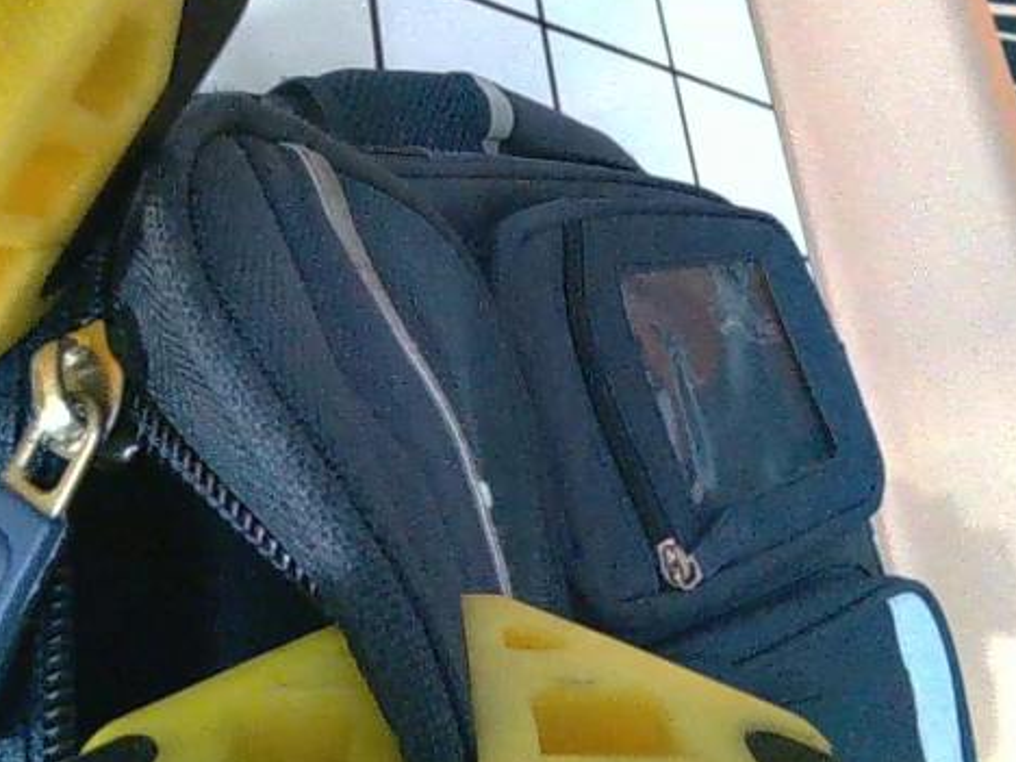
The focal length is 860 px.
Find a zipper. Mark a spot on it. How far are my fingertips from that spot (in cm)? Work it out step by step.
Where the fingertips would meet: pixel (443, 644), depth ≈ 9.3 cm
Zipper: pixel (678, 567), depth ≈ 25.6 cm
Forward = object depth - fingertip depth = 25.6 - 9.3 = 16.3 cm
Right of the fingertips ≈ 7.4 cm
Down from the fingertips ≈ 3.7 cm
Total distance = sqrt(forward^2 + right^2 + down^2) = sqrt(16.3^2 + 7.4^2 + 3.7^2) = 18.3 cm
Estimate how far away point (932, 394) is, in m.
0.487
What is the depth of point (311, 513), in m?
0.076
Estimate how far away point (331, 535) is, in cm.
7.4
